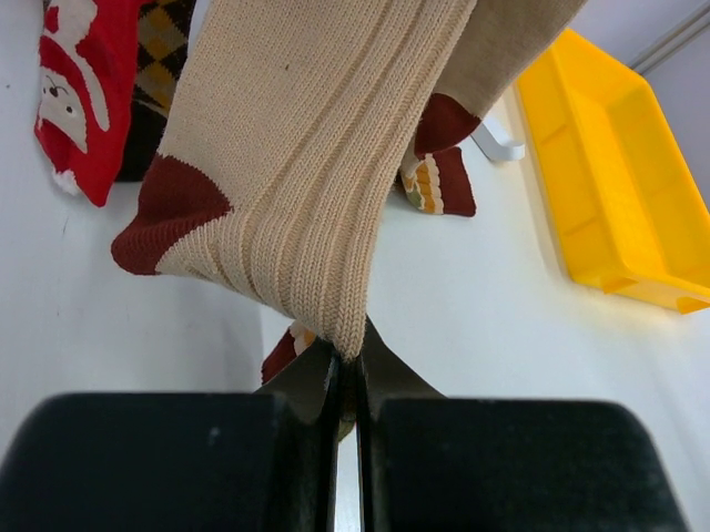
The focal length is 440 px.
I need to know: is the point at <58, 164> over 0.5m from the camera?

no

